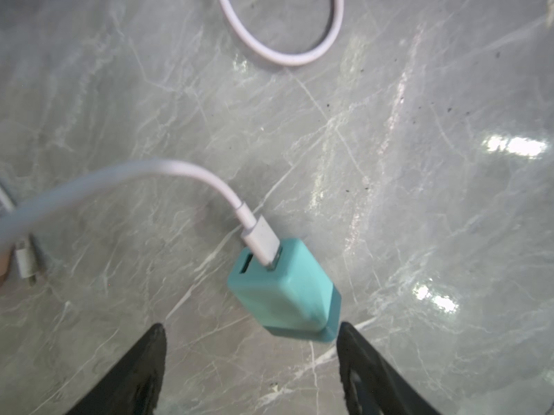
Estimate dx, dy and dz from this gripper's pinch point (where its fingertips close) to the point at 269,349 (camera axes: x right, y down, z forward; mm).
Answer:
(4, 43, 66)

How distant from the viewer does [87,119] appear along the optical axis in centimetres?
11.2

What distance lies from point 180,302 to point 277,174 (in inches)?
3.91

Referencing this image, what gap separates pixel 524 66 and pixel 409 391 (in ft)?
0.483

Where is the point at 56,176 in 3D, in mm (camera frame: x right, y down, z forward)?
(-125, -17, 119)

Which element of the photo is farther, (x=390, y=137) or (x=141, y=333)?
(x=141, y=333)

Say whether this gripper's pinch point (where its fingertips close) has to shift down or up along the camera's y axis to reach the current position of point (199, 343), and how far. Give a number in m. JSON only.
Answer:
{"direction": "down", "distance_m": 0.038}

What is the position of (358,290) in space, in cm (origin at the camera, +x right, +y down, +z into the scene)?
(5.0, 4.8, 15.3)

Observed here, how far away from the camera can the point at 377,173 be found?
0.434 feet

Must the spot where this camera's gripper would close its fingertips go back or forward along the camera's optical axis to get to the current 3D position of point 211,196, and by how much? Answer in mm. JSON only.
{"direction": "forward", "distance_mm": 33}

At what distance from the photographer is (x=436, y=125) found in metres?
0.127

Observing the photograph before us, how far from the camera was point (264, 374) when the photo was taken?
168 millimetres

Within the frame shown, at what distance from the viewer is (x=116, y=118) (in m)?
0.114

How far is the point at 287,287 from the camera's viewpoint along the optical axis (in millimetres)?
100

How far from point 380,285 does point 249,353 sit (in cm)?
9.7

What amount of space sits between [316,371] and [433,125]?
0.162m

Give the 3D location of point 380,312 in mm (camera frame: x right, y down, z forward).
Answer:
(65, 63, 158)

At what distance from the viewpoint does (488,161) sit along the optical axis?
0.135 metres

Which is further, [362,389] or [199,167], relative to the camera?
[199,167]

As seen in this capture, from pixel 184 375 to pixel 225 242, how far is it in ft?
0.344

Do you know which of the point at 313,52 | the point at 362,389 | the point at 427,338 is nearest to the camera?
the point at 362,389

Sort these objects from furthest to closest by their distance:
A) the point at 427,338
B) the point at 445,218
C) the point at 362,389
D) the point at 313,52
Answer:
the point at 427,338, the point at 445,218, the point at 313,52, the point at 362,389

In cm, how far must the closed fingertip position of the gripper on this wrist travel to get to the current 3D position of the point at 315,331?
3.2

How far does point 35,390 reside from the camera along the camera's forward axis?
16.1cm

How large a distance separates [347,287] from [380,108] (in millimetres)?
98

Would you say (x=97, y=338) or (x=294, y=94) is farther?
(x=97, y=338)

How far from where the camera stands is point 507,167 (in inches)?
5.38
